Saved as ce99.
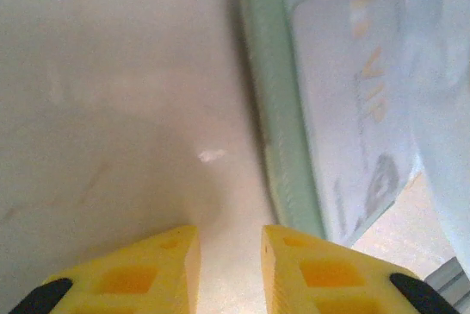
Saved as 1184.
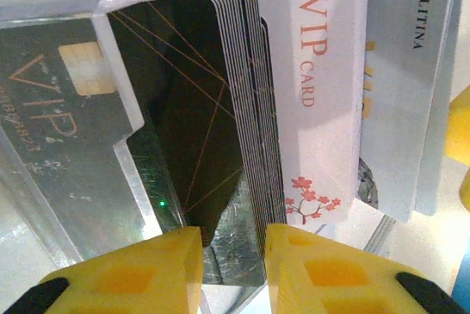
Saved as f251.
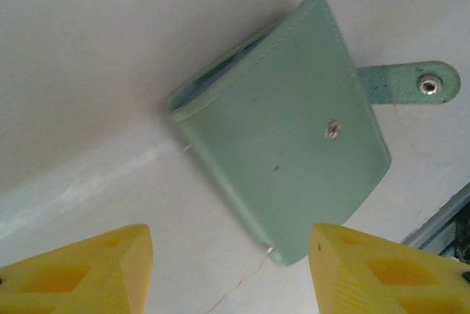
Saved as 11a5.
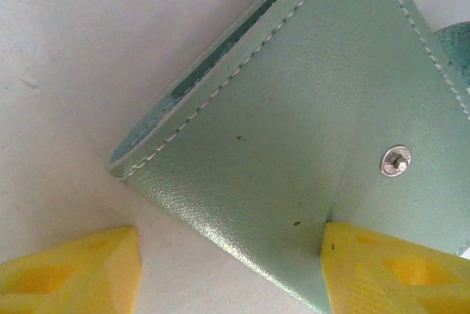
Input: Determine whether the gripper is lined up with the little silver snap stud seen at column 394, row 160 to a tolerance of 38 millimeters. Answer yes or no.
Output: No
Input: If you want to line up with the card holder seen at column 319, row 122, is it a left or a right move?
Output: Right
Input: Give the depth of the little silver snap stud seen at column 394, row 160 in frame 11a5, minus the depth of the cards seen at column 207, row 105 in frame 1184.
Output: 23 millimeters
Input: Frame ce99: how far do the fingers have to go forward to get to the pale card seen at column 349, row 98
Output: 34 millimeters
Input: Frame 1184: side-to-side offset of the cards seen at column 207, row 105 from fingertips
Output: 5 millimeters left
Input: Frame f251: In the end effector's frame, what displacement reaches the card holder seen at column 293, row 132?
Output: 26 millimeters right, then 6 millimeters up, then 51 millimeters forward
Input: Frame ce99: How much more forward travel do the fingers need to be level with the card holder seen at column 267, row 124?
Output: 14 millimeters
